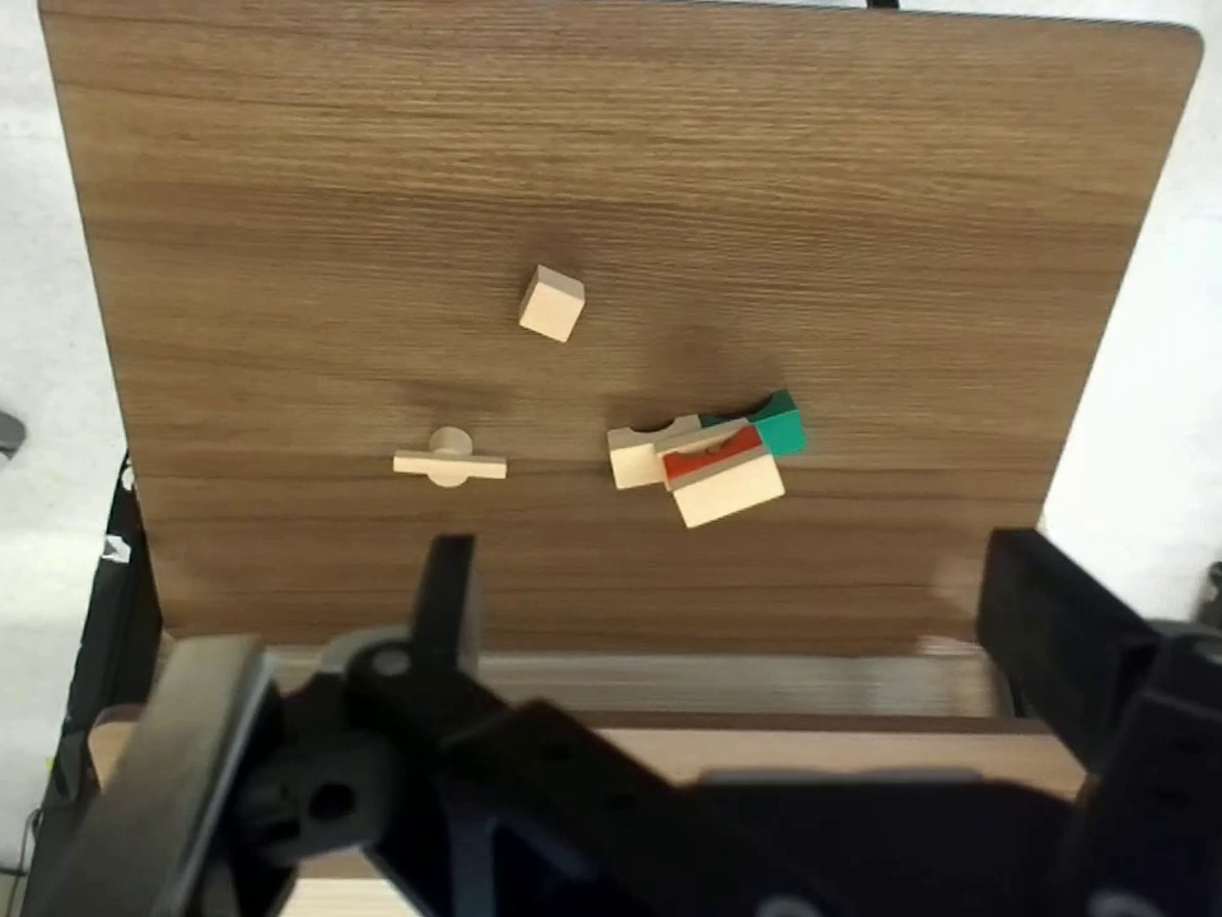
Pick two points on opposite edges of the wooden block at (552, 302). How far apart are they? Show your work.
Real size ≈ 3.7 cm
Edge pixels: (540, 333), (564, 275)
Apparent size = √((564 - 540)² + (333 - 275)²) = 63 px
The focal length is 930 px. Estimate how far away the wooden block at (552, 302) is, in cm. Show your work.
Distance = focal length · real size / apparent size = 930 · 3.7 / 63 = 54.6 cm
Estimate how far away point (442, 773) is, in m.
0.095
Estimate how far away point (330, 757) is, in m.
0.111
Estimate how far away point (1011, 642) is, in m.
0.153
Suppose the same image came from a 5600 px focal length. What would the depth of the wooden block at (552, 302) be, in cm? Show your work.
Distance = focal length · real size / apparent size = 5600 · 3.7 / 63 = 328.9 cm
